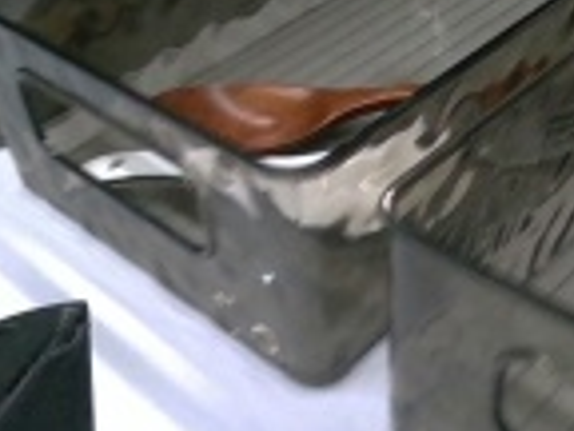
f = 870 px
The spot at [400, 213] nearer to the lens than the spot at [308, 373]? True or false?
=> true
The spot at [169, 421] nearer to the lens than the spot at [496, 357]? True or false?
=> false
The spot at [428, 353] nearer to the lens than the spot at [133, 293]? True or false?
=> true
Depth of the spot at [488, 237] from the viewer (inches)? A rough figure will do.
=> 9
